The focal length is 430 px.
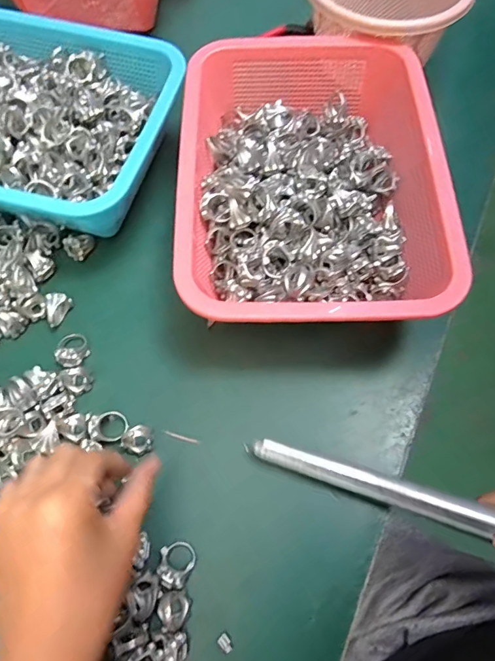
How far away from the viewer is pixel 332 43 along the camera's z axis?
15.18 inches

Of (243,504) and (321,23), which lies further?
(321,23)

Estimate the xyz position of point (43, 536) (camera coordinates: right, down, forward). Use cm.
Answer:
(-8.7, 8.8, 18.1)

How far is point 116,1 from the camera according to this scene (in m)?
0.467

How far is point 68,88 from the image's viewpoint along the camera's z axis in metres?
0.374

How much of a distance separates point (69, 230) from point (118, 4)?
0.954 feet

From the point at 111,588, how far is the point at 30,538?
0.043m

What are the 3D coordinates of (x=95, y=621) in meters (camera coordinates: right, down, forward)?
(-0.065, 0.124, 0.182)

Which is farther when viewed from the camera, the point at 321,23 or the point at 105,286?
the point at 321,23

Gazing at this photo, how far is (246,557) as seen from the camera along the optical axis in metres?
0.279

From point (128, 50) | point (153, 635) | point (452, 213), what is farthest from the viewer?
point (128, 50)

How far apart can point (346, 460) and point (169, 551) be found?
133mm

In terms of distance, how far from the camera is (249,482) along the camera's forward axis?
0.297 m

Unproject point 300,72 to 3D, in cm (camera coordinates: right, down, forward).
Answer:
(5.0, -24.5, 40.7)

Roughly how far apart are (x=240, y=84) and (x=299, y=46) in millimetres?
63

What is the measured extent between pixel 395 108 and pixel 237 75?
14.5 cm

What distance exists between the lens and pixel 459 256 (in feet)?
0.926

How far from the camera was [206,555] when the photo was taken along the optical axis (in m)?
0.280

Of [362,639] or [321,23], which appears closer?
[362,639]

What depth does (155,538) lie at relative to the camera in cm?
28.1

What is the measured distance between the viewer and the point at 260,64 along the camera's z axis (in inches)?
15.51

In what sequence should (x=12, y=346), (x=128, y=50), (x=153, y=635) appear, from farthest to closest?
(x=128, y=50) → (x=12, y=346) → (x=153, y=635)

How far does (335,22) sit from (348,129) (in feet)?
0.301
